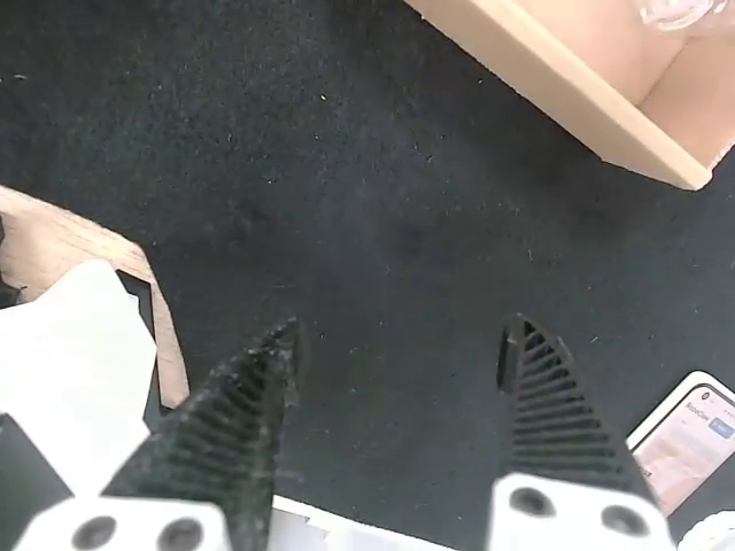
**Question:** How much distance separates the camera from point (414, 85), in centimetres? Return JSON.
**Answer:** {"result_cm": 19.6}

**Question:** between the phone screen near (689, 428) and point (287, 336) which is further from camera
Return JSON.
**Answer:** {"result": "phone screen near (689, 428)"}

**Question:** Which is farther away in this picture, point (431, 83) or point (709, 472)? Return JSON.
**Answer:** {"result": "point (709, 472)"}

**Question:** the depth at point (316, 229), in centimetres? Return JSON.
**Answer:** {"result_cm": 21.1}

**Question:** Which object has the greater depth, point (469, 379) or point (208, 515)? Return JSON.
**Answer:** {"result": "point (469, 379)"}

